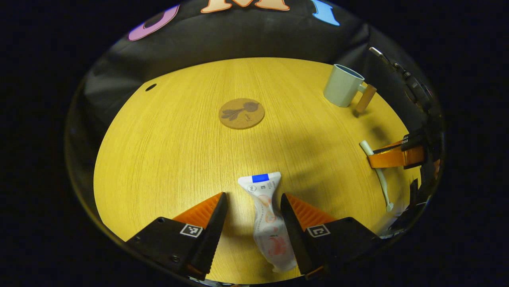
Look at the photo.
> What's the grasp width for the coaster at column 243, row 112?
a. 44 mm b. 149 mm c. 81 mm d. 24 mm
c. 81 mm
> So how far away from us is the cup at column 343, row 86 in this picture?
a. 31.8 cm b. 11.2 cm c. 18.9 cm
c. 18.9 cm
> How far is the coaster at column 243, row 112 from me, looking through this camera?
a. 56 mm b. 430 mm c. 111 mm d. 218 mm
d. 218 mm
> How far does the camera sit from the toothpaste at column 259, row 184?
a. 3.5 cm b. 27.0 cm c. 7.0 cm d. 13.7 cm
d. 13.7 cm
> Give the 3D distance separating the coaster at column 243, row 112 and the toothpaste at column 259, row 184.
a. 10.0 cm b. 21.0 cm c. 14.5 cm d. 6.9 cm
c. 14.5 cm
